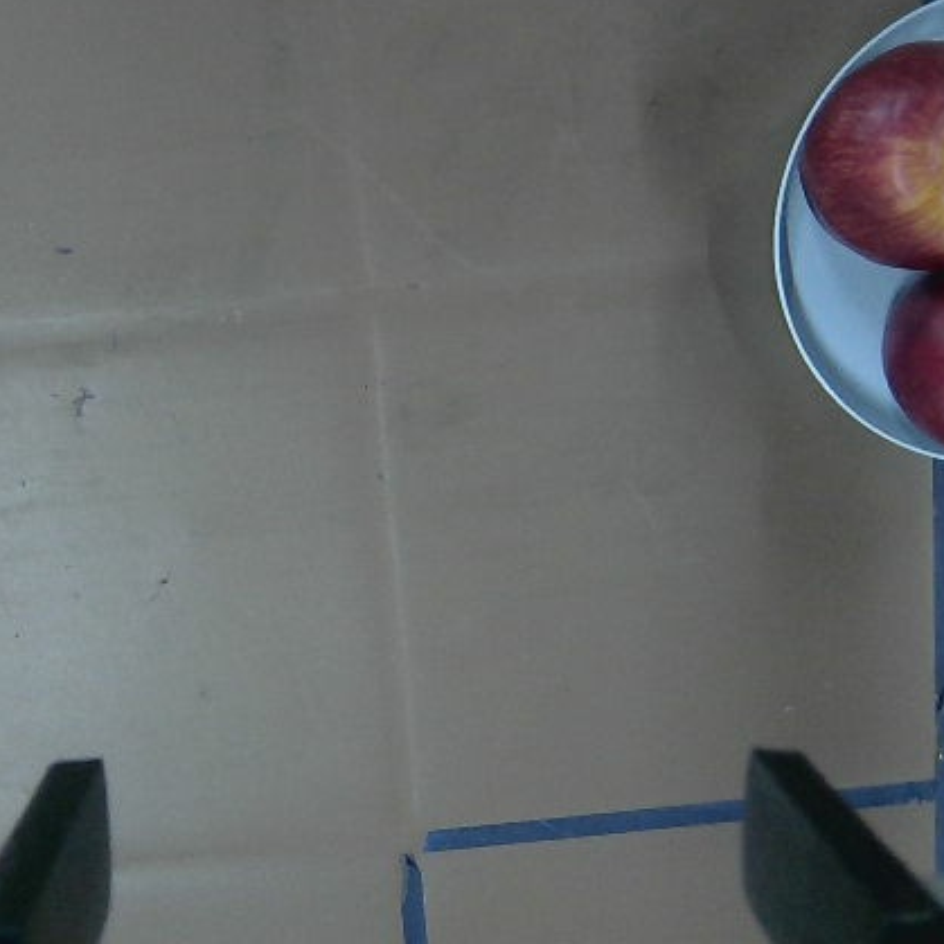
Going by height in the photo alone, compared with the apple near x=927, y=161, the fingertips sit lower.
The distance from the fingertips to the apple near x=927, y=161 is 29.6 cm.
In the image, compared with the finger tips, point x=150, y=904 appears lower.
